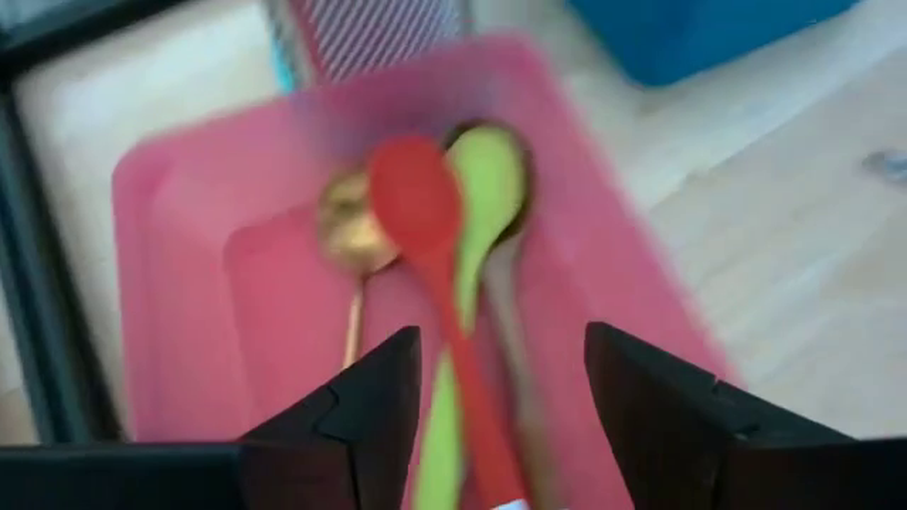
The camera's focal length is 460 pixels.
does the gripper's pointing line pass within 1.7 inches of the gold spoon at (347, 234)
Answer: No.
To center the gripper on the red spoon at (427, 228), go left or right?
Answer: left
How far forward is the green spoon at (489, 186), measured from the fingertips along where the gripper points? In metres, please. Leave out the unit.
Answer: 0.114
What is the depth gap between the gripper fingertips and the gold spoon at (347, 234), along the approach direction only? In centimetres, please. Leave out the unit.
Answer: 11.6
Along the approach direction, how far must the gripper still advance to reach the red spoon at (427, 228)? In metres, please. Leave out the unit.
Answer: 0.099
